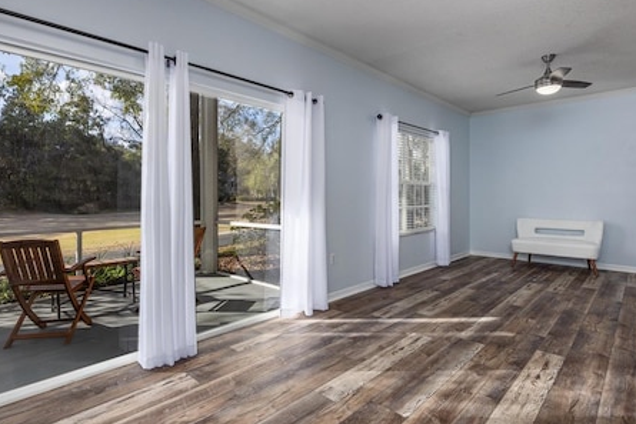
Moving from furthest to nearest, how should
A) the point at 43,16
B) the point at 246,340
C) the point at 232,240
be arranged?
the point at 232,240 → the point at 246,340 → the point at 43,16

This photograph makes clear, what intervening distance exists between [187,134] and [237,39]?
1.07 meters

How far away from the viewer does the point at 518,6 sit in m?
2.83

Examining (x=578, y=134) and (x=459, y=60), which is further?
(x=578, y=134)

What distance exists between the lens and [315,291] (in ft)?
11.5

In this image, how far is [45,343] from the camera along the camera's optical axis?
93.9 inches

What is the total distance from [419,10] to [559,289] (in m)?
3.61

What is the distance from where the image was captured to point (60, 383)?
7.06 ft

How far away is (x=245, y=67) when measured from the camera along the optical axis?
9.71 feet

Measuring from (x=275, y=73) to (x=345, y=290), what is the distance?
2.41 meters

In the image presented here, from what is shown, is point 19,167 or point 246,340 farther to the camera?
point 246,340

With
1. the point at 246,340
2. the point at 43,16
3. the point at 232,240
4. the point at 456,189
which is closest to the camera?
the point at 43,16

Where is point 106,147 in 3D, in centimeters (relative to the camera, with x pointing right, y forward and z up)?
(-147, 242, 45)

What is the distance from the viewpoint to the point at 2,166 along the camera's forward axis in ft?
6.57

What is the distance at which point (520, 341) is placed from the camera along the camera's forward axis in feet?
9.35

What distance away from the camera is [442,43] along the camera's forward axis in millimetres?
3574

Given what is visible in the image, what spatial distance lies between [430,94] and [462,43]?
1876 mm

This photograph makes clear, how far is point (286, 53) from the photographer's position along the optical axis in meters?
3.31

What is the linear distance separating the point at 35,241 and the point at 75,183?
1.42 ft

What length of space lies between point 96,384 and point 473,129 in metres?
6.69

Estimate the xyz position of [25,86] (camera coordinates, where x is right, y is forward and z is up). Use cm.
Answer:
(-175, 204, 75)

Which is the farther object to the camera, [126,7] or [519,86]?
[519,86]

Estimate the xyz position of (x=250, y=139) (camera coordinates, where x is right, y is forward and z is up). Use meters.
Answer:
(-0.65, 3.39, 0.72)
